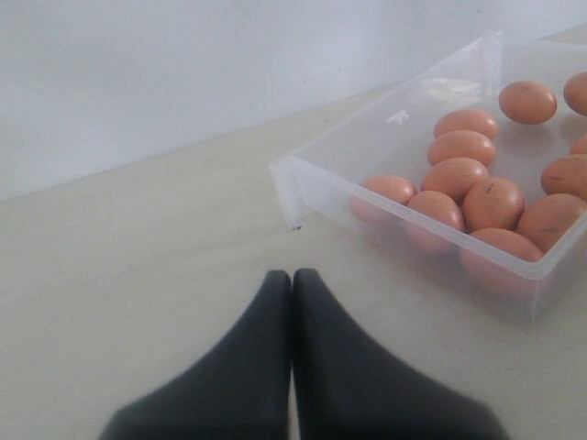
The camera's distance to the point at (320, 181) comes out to 33.5 centimeters.
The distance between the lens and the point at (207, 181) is 48.4 centimeters.
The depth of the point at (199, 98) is 52.8 centimeters.
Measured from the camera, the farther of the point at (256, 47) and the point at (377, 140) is the point at (256, 47).
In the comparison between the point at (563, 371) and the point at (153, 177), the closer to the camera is the point at (563, 371).
